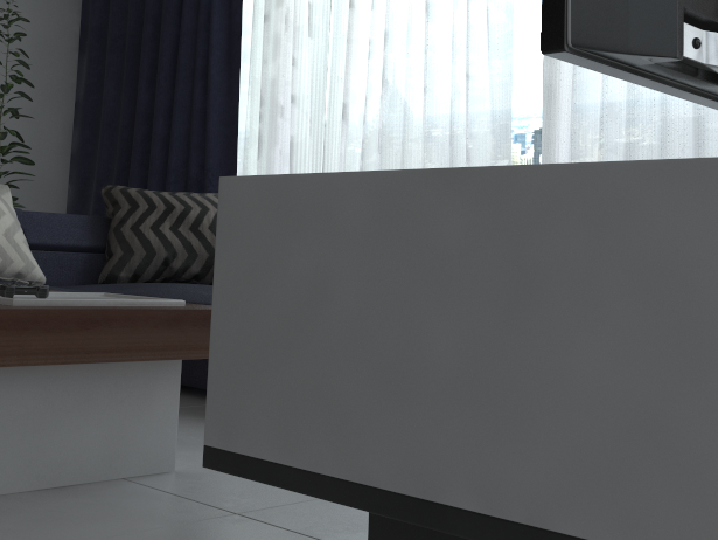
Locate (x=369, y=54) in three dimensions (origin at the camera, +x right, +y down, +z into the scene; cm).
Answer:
(5, -103, 488)

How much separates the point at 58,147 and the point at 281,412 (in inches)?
241

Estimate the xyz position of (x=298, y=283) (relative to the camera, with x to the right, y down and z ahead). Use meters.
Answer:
(-0.04, 0.01, 0.68)

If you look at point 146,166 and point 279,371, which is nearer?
point 279,371

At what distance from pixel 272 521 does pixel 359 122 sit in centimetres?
331

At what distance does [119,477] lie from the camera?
212 centimetres

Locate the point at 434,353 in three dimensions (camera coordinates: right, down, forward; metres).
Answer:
(0.04, 0.05, 0.60)

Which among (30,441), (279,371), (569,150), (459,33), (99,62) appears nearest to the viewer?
(279,371)

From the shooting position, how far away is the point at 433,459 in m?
0.60

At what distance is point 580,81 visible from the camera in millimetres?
4025

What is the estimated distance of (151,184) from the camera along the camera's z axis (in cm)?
585

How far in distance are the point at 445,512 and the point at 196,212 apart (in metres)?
3.93

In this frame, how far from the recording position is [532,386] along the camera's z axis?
558 millimetres

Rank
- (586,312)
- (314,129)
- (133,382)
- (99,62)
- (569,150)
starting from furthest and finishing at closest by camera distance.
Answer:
(99,62), (314,129), (569,150), (133,382), (586,312)

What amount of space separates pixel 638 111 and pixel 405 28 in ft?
4.40

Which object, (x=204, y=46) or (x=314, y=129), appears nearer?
(x=314, y=129)

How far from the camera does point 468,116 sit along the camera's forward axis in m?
4.44

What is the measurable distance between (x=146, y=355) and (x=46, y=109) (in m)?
4.75

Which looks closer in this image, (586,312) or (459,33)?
(586,312)

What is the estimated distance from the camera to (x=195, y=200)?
14.7 feet

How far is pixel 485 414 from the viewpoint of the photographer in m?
0.58

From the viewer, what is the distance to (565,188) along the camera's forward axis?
546 mm

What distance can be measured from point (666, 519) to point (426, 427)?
0.14 m
